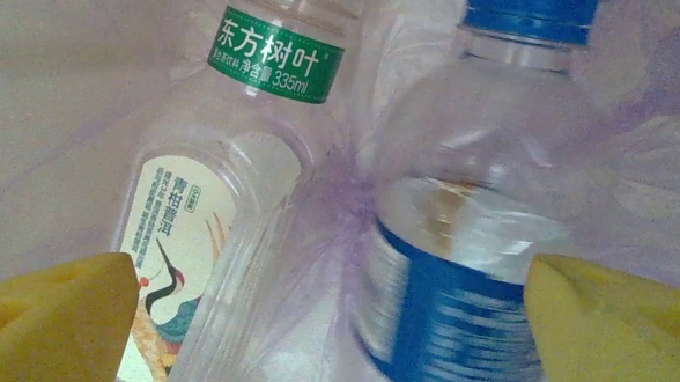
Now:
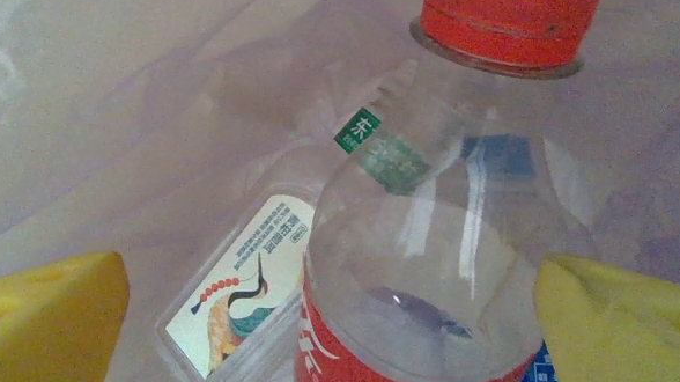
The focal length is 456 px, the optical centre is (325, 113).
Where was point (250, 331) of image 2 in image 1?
[184, 332]
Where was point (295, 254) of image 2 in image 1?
[199, 224]
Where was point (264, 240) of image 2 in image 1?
[156, 221]
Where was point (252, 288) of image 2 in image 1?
[166, 283]
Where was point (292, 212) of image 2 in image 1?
[175, 175]
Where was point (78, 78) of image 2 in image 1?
out of view
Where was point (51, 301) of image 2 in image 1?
on the gripper
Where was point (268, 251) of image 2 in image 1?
[166, 233]
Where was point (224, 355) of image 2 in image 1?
[167, 369]
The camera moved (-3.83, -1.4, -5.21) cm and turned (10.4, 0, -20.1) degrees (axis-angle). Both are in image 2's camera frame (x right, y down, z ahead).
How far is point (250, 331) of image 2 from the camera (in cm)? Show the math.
Same point in image 1: (184, 332)
Lens distortion: small
With the camera's turn undone = (184, 332) rotated by (-10.4, 0, 20.1) degrees = (81, 371)
Disparity in x = 81 - 250 = -169 px
Pixels from centre = 81 - 325 = -244 px
Depth = (focal length * move right - pixels from centre * move ahead) / disparity = (456 * (-3.83) - (-244) * (-5.21)) / (-169) = (-1746.48 - 1271.24) / (-169) = -3017.72 / (-169) = 17.9 cm
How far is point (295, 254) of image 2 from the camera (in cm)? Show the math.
Same point in image 1: (199, 224)
Lens distortion: small
With the camera's turn undone = (199, 224) rotated by (-10.4, 0, 20.1) degrees = (145, 260)
Disparity in x = 145 - 295 = -150 px
Pixels from centre = 145 - 325 = -180 px
Depth = (focal length * move right - pixels from centre * move ahead) / disparity = (456 * (-3.83) - (-180) * (-5.21)) / (-150) = (-1746.48 - 937.8) / (-150) = -2684.28 / (-150) = 17.9 cm
